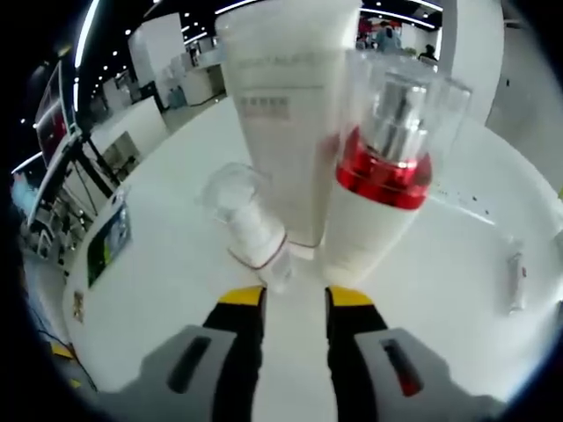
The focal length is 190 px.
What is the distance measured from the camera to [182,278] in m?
0.162

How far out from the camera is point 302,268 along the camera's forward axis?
0.543 feet

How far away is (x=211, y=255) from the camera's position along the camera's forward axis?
0.179 metres

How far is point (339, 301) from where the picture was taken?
94 mm

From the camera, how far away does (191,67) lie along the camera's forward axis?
7.758 ft

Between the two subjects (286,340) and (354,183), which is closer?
(354,183)

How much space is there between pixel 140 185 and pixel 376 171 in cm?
39.6

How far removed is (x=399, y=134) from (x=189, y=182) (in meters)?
0.285

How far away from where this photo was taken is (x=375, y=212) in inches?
2.59

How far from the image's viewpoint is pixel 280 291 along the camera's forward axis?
0.153 m

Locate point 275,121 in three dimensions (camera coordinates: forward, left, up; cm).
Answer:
(6.9, 0.7, 3.4)

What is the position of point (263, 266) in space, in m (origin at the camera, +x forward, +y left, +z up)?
(0.101, 0.018, -0.035)

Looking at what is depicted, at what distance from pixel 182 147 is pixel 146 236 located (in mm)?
218

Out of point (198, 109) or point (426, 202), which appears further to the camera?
point (198, 109)

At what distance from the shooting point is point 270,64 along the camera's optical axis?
0.052m

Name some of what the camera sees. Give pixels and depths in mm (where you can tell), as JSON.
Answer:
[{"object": "red-collared pump bottle", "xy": [378, 202], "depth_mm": 62}, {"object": "tall white tube", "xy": [286, 114], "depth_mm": 66}, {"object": "white tabletop", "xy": [157, 290], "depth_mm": 151}, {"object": "tilted small clear-capped bottle", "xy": [247, 229]}]

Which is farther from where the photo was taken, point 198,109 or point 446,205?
point 198,109

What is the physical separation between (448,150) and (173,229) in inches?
19.93
